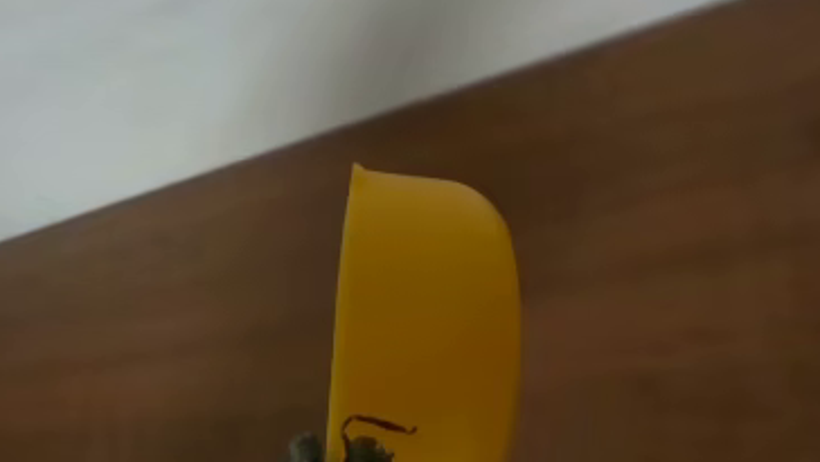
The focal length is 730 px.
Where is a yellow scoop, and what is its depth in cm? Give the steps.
Pixel: (426, 314)
Edge pixels: (336, 336), (518, 351)
Size in the image = sqrt((518 - 336)^2 + (351 - 336)^2) = 183 px
Actual size: about 2.9 cm
Distance = focal length * actual size / size in the image = 730 * 2.9 / 183 = 11.6 cm
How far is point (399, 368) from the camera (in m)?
0.109
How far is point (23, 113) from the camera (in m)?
0.402
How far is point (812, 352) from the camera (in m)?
0.245
